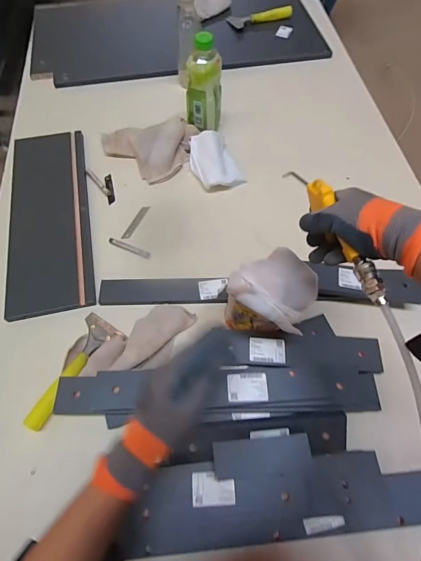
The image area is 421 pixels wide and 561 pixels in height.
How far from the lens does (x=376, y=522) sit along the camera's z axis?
1.673ft

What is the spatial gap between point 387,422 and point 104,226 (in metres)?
0.688

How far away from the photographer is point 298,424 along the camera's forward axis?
1.688 feet

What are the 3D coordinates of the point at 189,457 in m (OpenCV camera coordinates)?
(-0.032, 0.269, 0.510)

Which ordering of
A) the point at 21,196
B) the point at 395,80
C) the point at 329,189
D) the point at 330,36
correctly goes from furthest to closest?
1. the point at 395,80
2. the point at 330,36
3. the point at 21,196
4. the point at 329,189

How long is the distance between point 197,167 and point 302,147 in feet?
1.021

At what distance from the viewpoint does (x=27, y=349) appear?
0.634 metres

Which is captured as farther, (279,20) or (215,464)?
(279,20)

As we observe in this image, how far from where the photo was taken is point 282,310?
47.4 cm

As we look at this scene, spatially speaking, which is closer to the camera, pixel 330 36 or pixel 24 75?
pixel 24 75

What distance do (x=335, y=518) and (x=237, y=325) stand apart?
0.322m

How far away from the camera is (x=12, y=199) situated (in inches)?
30.66

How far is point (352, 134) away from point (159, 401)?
881mm

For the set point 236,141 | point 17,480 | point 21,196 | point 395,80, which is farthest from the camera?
point 395,80

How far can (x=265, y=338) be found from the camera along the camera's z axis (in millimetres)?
593

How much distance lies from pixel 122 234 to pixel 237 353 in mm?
382

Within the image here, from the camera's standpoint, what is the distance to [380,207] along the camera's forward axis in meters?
0.338

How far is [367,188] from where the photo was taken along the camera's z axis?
836mm

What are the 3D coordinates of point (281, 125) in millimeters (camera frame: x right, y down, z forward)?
(202, -444, 960)

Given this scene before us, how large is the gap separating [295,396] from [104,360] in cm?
33.9

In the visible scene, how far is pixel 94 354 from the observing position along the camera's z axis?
1.987 ft

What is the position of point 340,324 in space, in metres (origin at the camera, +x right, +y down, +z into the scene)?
(0.241, 0.082, 0.621)
